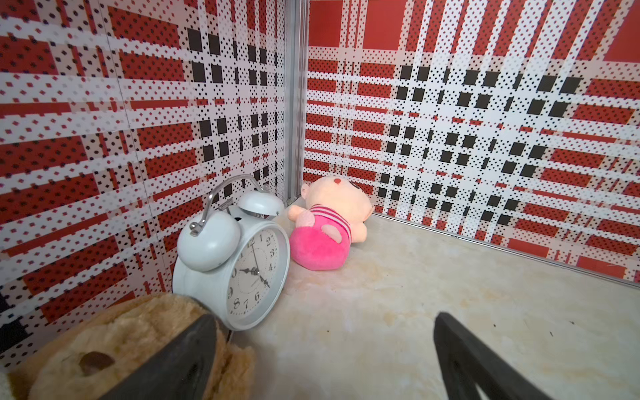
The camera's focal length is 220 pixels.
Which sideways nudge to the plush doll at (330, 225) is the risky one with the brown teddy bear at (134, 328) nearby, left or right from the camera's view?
left
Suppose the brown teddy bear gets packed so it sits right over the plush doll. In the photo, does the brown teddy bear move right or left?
right
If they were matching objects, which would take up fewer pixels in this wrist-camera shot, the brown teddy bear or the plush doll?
the plush doll
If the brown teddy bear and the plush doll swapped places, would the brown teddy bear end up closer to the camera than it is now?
no
